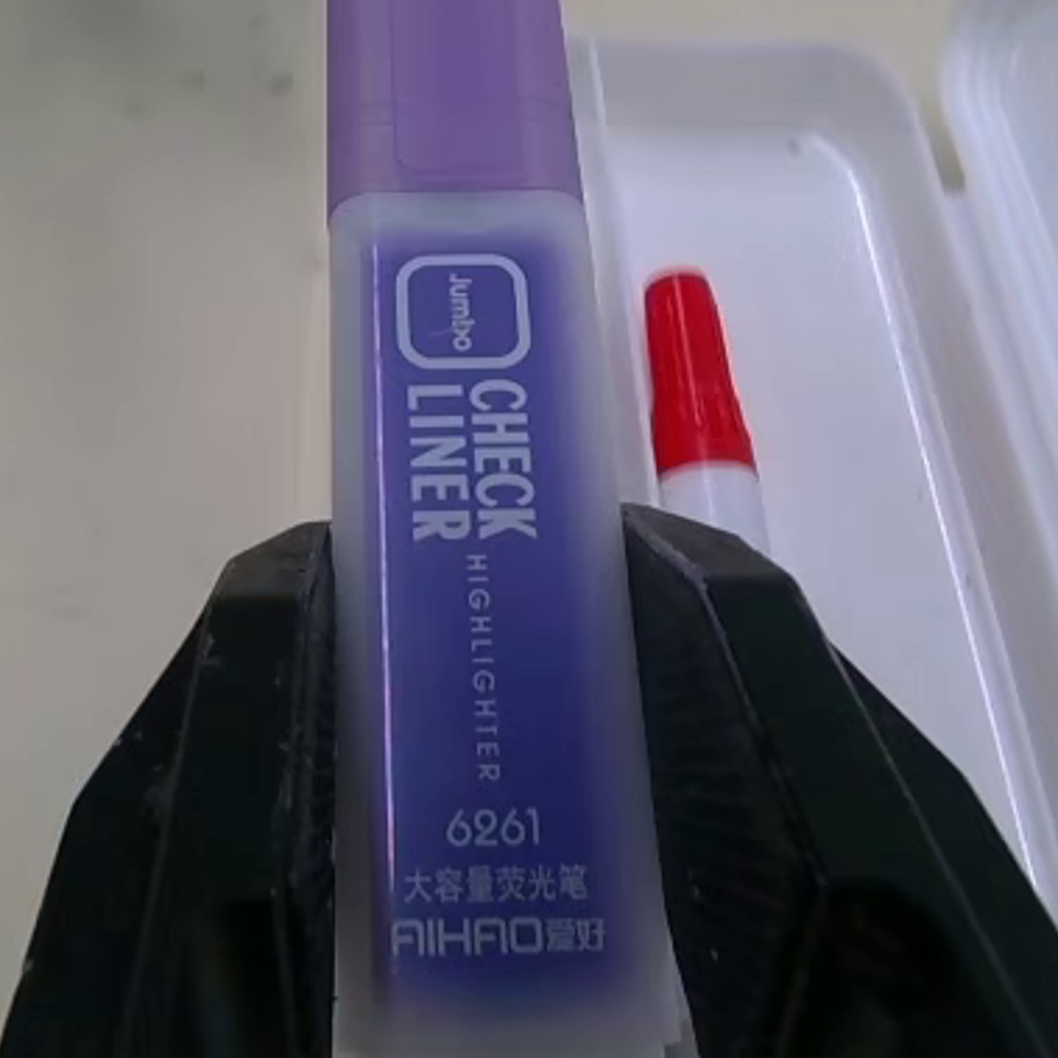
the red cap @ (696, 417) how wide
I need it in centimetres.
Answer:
I'd say 1.2 cm.
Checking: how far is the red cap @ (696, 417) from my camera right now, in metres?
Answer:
It's 0.154 m away.
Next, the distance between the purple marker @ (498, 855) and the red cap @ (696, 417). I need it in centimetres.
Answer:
Around 9.0 cm.
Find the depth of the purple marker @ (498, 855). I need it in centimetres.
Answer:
The purple marker @ (498, 855) sits about 7.9 cm away.
